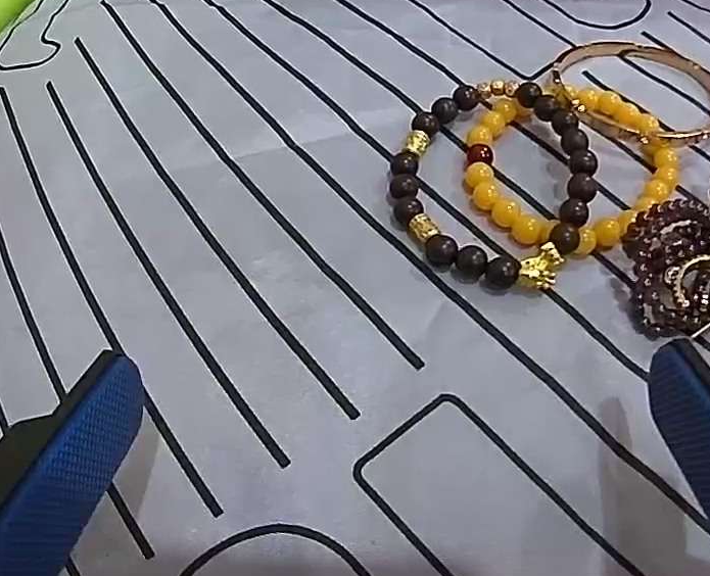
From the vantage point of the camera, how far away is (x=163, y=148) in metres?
0.189

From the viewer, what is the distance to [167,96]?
0.202 metres

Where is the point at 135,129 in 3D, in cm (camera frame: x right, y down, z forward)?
(-7.4, -5.0, 19.5)

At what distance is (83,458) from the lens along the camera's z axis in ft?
0.320

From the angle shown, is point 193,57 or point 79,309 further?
point 193,57

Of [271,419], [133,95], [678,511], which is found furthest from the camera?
[133,95]

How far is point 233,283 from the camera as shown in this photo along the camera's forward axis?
0.161 m

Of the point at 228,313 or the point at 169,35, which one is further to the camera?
the point at 169,35

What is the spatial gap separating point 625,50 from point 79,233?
0.190 meters

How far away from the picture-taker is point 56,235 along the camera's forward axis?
173mm

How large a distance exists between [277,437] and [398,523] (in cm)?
3.3

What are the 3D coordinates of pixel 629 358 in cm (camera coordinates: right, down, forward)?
(6.4, 1.9, 13.7)

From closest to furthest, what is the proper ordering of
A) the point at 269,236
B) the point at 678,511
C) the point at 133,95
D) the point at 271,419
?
the point at 678,511 → the point at 271,419 → the point at 269,236 → the point at 133,95

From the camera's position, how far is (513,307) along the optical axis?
0.488 feet

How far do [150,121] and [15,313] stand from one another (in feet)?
0.260

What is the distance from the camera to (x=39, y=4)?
0.255m

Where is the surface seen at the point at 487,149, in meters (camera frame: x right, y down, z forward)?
(0.037, -0.039, 0.171)

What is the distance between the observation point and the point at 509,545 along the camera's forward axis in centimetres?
11.8

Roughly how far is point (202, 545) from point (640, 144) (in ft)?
0.528

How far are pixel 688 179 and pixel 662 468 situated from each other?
89 millimetres

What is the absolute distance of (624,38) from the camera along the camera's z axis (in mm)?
200

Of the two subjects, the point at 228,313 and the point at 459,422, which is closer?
the point at 459,422

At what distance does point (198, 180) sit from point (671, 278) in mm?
133
